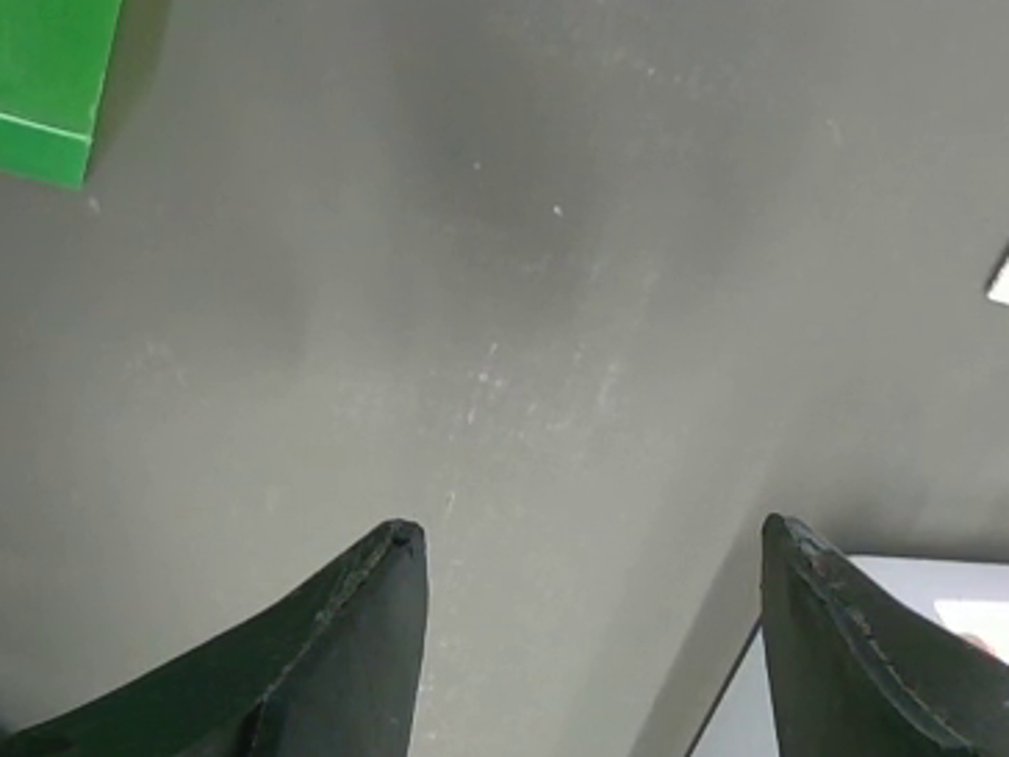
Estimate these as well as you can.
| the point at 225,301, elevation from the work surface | 0.0 cm. |
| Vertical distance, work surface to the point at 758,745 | 1.7 cm. |
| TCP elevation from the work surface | 4.1 cm. |
